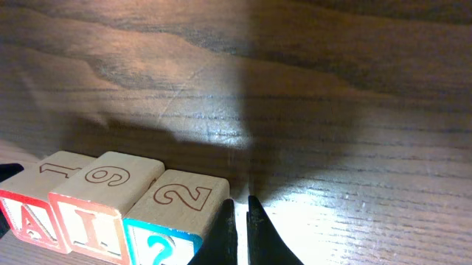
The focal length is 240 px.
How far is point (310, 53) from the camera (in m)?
0.07
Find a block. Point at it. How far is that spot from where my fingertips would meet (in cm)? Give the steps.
Where the fingertips would meet: at (233, 219), depth ≈ 9.5 cm
Block: at (26, 209), depth ≈ 9.2 cm
Ahead = object depth - fingertip depth = 9.2 - 9.5 = -0.3 cm
Right of the fingertips ≈ -8.0 cm
Down from the fingertips ≈ -0.5 cm
Straight-line distance = sqrt(ahead^2 + right^2 + down^2) = sqrt((-0.3)^2 + (-8.0)^2 + (-0.5)^2) = 8.0 cm
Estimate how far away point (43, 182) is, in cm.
9.5
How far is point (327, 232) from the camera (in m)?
0.10
